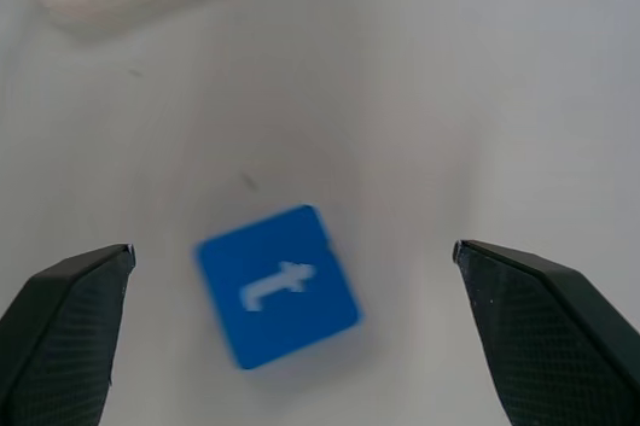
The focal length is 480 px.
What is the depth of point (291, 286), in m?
0.116
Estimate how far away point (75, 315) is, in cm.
7.3
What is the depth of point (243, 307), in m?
0.113
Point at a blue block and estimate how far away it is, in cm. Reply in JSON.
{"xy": [278, 286], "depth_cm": 11.5}
